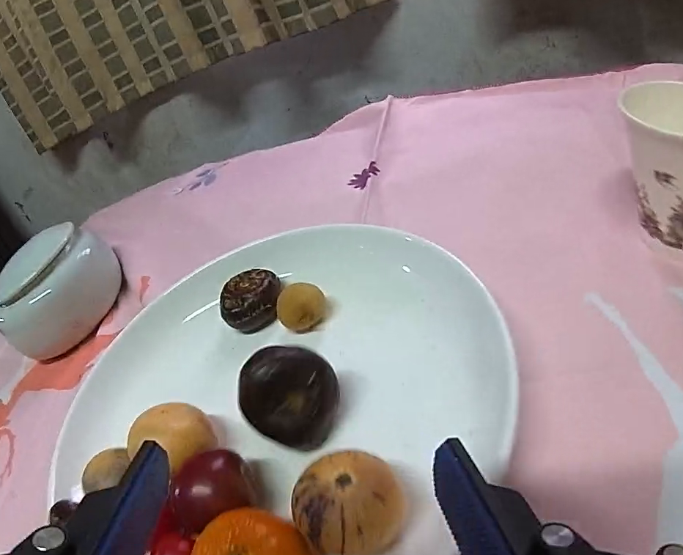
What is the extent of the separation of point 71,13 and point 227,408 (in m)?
0.988

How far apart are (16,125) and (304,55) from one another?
855mm

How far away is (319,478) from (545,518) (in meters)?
0.090

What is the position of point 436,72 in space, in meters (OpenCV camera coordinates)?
(0.191, -0.406, 0.816)

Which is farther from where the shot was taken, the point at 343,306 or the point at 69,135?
the point at 69,135

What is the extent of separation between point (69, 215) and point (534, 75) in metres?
1.279

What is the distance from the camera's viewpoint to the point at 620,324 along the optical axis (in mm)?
192

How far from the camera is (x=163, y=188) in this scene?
1.750 feet

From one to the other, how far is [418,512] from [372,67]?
84.6 cm

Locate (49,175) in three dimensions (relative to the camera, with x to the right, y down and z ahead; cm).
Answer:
(-83.8, -32.4, 109.6)

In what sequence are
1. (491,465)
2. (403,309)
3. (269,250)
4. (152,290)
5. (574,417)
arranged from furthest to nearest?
(152,290) → (269,250) → (403,309) → (574,417) → (491,465)

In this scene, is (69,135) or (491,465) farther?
(69,135)

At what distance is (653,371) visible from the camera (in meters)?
0.167

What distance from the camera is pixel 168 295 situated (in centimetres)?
29.8

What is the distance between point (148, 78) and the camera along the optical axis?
34.14 inches

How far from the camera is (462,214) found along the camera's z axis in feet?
0.954

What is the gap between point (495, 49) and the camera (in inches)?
29.92

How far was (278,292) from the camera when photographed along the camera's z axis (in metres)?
0.280

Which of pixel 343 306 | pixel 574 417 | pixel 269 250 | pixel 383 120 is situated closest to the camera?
pixel 574 417

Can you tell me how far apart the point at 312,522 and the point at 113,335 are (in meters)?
0.278

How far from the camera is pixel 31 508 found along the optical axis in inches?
8.80

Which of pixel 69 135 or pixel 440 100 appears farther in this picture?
pixel 69 135

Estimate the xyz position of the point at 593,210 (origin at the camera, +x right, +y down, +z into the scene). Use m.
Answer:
(0.160, -0.047, 0.254)
